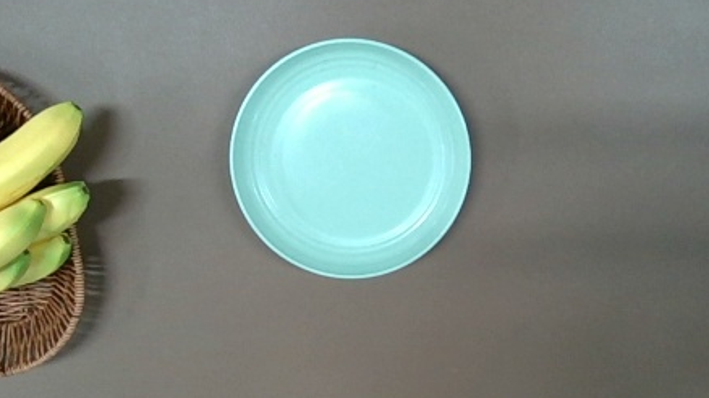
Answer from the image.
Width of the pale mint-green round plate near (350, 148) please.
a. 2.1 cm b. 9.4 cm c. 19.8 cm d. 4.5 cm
c.
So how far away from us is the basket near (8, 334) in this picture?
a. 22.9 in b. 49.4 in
a.
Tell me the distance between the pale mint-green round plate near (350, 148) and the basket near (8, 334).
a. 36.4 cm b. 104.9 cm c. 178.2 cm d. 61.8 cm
a.
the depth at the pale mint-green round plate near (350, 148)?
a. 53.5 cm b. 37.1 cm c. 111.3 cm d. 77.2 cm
a.
